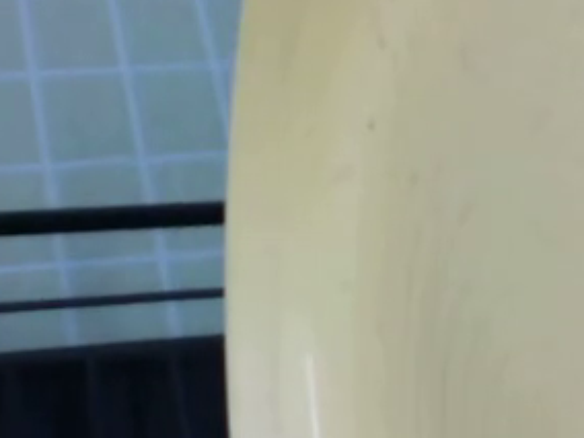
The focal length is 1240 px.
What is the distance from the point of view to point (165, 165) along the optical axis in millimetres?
513

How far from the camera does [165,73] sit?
1.777 ft

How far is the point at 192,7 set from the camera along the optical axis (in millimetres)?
566

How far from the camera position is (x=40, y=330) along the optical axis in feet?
1.512

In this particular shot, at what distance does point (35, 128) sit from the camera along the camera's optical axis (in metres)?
0.513

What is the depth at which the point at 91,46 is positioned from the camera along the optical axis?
1.783 ft

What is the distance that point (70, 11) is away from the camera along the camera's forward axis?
0.551 m

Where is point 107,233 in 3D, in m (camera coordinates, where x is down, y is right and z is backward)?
(0.006, -0.072, -0.488)

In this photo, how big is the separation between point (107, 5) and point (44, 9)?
1.11 inches

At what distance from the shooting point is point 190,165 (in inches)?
20.29

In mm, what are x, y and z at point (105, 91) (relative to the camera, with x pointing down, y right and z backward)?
(-54, -79, -530)

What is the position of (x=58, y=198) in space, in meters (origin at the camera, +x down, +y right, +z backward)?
(-0.008, -0.093, -0.495)

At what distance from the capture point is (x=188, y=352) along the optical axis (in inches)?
17.51
